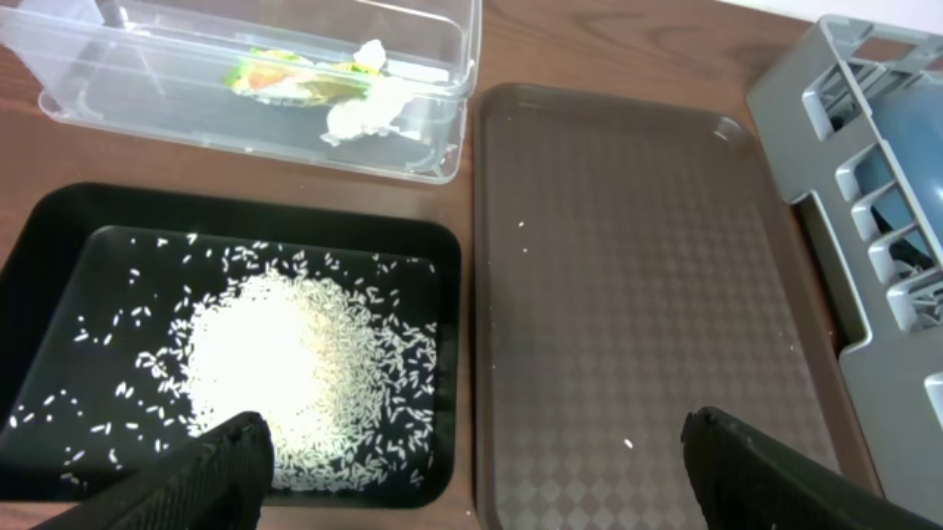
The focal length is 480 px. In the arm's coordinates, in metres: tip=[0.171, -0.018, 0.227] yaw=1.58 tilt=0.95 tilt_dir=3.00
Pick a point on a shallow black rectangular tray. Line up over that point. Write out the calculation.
Shallow black rectangular tray: at (67, 277)
Going straight down, the gripper lands at: (395, 487)
Offset right in the picture ~ -0.226 m
Offset up in the picture ~ 0.120 m
Picture right, in the arm's axes = (cos(yaw), sin(yaw)) = (cos(1.58), sin(1.58)) = (-0.009, 1.000)
Picture up, in the arm's axes = (-sin(yaw), cos(yaw)) = (-1.000, -0.009)
Move = offset right * picture right + offset up * picture up = -0.226 * (-0.009, 1.000) + 0.120 * (-1.000, -0.009) = (-0.118, -0.227) m
Goal = tip + move = (0.171, -0.018) + (-0.118, -0.227) = (0.053, -0.245) m
Length of the move = sqrt((-0.118)**2 + (-0.227)**2) = 0.256 m
Already lined up (within 0.02 m)? 0.256 >= 0.02, so no
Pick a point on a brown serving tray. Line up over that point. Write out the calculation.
Brown serving tray: at (650, 311)
Going straight down, the gripper lands at: (395, 487)
Offset right in the picture ~ 0.194 m
Offset up in the picture ~ 0.134 m
Picture right, in the arm's axes = (cos(yaw), sin(yaw)) = (cos(1.58), sin(1.58)) = (-0.009, 1.000)
Picture up, in the arm's axes = (-sin(yaw), cos(yaw)) = (-1.000, -0.009)
Move = offset right * picture right + offset up * picture up = 0.194 * (-0.009, 1.000) + 0.134 * (-1.000, -0.009) = (-0.136, 0.193) m
Goal = tip + move = (0.171, -0.018) + (-0.136, 0.193) = (0.035, 0.175) m
Length of the move = sqrt((-0.136)**2 + 0.193**2) = 0.236 m
Already lined up (within 0.02 m)? 0.236 >= 0.02, so no
